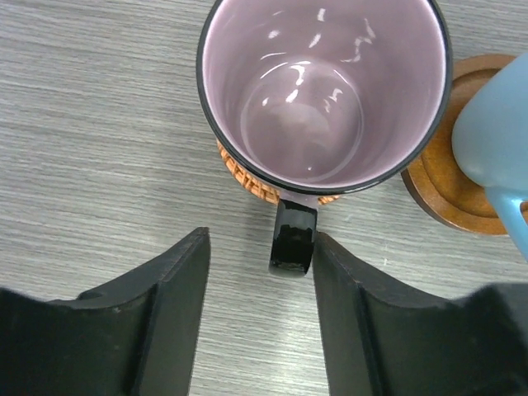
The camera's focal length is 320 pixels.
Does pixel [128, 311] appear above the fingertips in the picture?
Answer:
no
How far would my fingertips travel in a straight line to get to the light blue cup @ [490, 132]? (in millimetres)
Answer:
120
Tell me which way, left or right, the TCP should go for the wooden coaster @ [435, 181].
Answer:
right
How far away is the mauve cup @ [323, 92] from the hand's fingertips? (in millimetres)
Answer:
102
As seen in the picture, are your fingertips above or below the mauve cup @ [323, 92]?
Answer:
below
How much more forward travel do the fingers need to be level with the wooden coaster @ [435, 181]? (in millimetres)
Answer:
49
